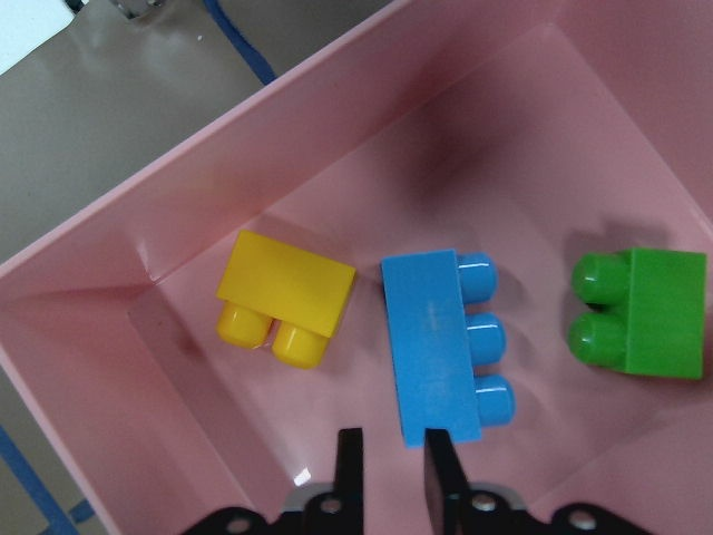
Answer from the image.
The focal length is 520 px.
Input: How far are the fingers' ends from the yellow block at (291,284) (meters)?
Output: about 0.122m
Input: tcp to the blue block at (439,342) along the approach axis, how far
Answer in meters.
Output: about 0.095m
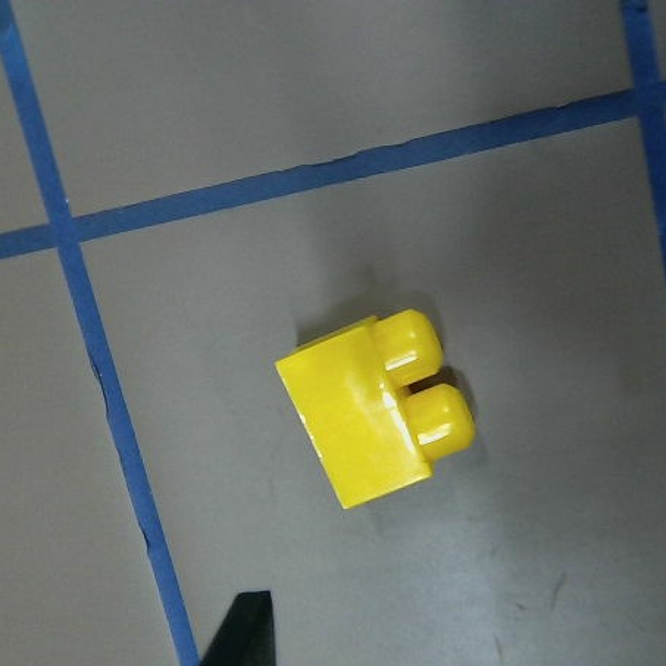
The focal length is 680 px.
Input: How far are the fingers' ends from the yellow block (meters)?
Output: about 0.100m
